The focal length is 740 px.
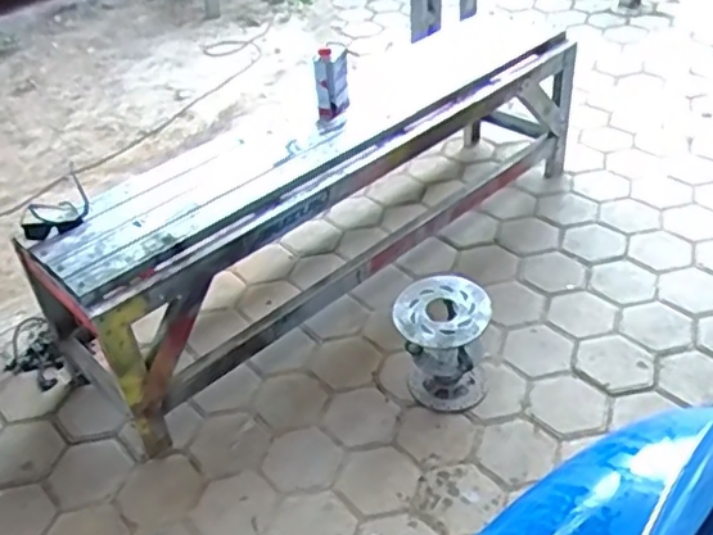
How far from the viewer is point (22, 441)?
189.9cm

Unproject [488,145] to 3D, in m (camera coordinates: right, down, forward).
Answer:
(0.507, -0.468, 2.843)

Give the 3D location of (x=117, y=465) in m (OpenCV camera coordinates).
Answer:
(-0.598, 0.495, 1.819)

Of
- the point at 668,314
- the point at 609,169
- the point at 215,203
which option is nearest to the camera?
the point at 215,203

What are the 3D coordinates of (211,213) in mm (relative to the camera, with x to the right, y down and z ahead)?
(-345, -128, 1743)

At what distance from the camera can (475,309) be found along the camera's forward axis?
179.0cm

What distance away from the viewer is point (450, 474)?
175.8 cm

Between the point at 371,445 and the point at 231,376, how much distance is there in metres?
0.41

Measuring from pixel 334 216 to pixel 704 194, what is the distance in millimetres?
1214

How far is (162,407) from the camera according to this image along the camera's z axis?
1786 millimetres

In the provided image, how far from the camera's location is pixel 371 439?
1.85m

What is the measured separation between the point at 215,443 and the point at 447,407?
602 mm

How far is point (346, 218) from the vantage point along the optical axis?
2400 mm

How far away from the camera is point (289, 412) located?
1.92 m

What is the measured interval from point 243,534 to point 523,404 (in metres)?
0.77

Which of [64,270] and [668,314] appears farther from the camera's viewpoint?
[668,314]

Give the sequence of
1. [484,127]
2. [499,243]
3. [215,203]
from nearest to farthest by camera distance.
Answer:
[215,203] < [499,243] < [484,127]

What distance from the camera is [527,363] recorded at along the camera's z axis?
199.1cm

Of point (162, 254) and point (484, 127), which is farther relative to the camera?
point (484, 127)

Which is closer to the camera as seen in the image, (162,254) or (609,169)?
(162,254)

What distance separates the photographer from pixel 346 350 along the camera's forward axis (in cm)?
204.3

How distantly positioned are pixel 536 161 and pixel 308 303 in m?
0.93

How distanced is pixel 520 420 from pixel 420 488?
1.042ft
